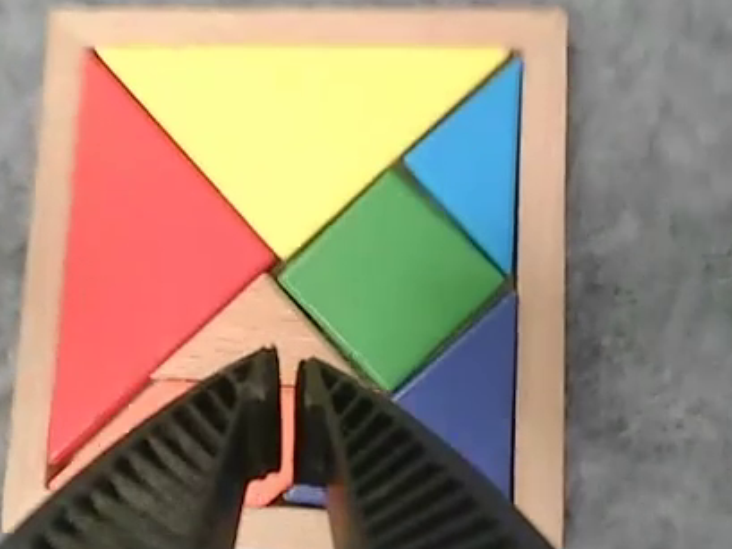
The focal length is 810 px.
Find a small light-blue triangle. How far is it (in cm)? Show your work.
Position in the image: (473, 167)
Edge pixels: (405, 162), (517, 166)
Size in the image = sqrt((517 - 405)^2 + (166 - 162)^2) = 112 px
Physical size ≈ 2.5 cm
Depth = focal length * physical size / size in the image = 810 * 2.5 / 112 = 18.1 cm
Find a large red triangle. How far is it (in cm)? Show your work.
Position in the image: (144, 267)
Edge pixels: (65, 261), (254, 278)
Size in the image = sqrt((254 - 65)^2 + (278 - 261)^2) = 190 px
Physical size ≈ 4.7 cm
Depth = focal length * physical size / size in the image = 810 * 4.7 / 190 = 20.0 cm
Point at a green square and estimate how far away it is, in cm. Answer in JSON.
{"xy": [389, 278], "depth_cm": 18.2}
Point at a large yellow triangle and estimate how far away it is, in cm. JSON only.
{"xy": [296, 122], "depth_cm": 19.0}
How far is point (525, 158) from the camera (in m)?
0.181
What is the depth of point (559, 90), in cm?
18.1
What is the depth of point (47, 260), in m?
0.199
